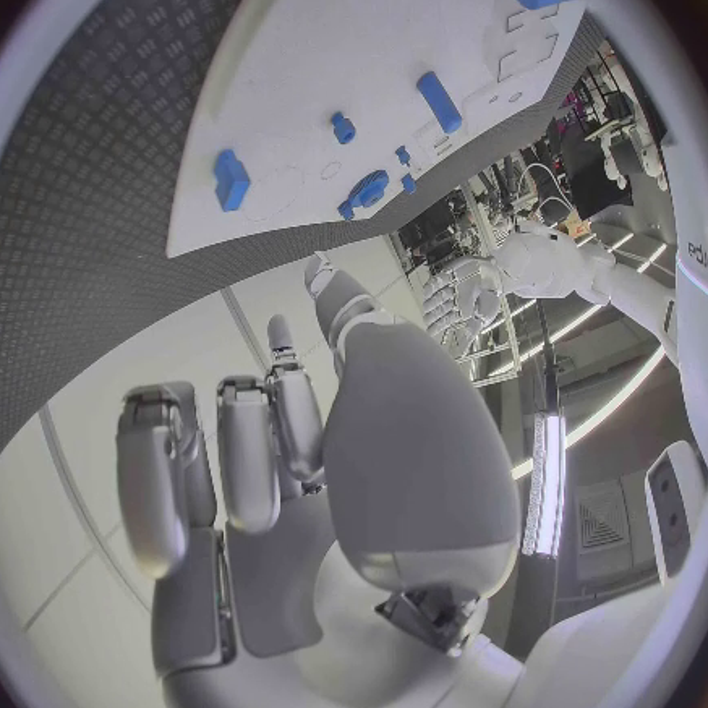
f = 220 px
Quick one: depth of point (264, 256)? Approximately 30.4 cm.
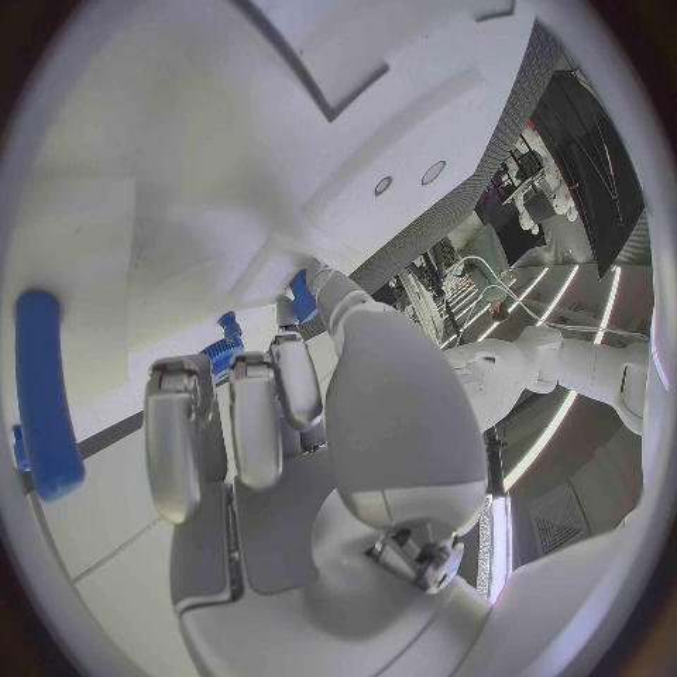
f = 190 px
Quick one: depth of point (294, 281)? Approximately 13.9 cm.
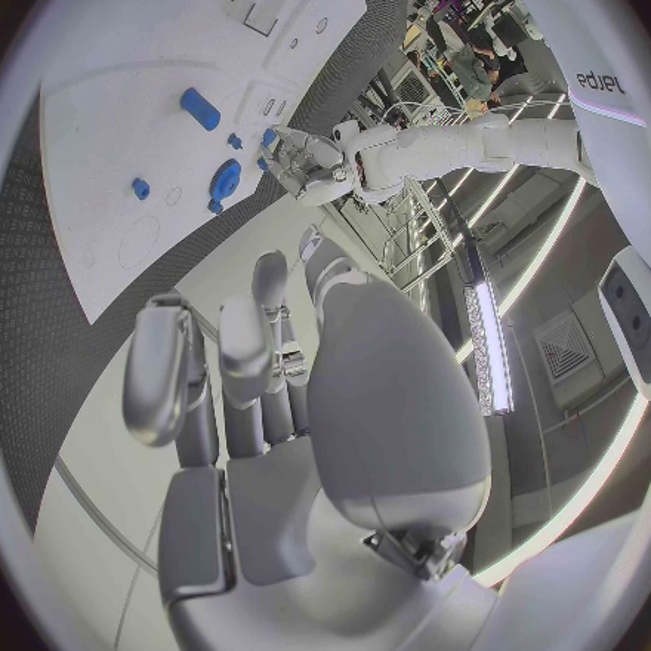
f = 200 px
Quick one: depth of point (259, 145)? Approximately 28.9 cm.
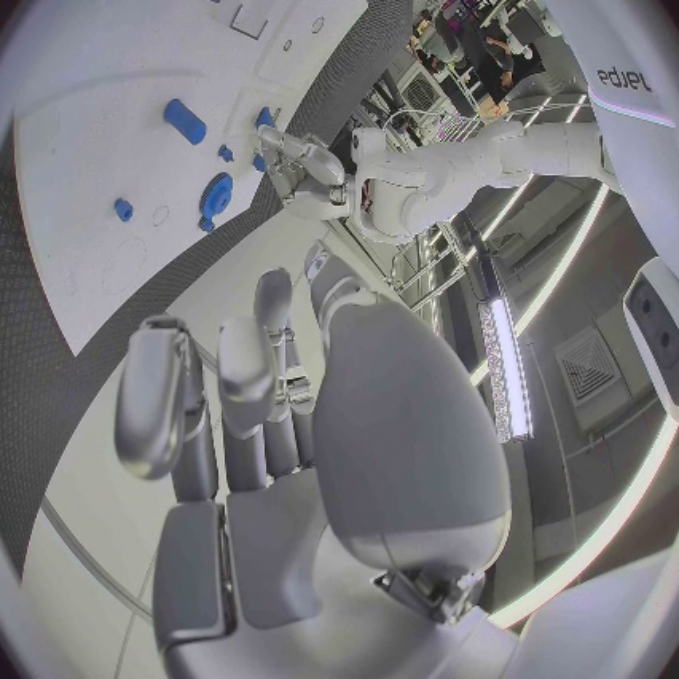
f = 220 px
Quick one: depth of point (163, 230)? Approximately 20.3 cm.
